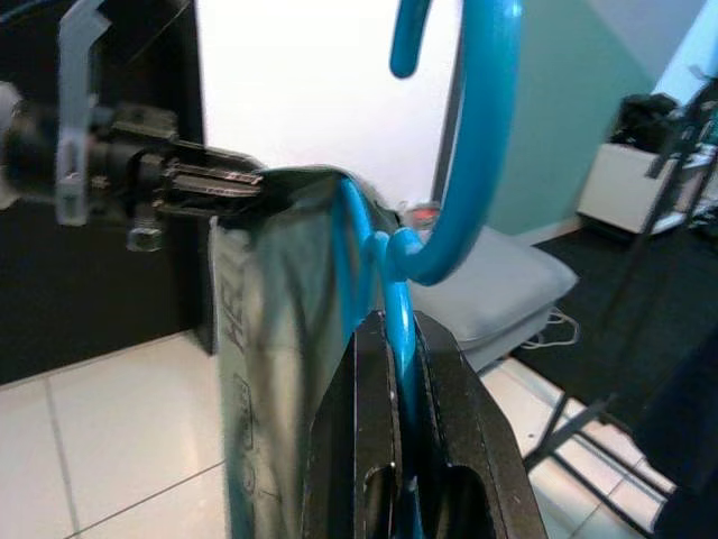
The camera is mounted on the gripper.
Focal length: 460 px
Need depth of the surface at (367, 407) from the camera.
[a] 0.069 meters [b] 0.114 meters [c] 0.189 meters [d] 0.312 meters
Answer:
a
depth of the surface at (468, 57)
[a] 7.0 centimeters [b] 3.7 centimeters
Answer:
a
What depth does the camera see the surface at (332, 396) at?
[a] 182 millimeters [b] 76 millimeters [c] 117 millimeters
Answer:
b
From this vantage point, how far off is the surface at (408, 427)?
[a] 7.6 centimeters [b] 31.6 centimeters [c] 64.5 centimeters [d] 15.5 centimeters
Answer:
a
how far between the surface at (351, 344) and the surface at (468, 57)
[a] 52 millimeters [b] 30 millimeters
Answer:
a
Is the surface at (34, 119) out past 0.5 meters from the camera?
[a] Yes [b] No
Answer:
b
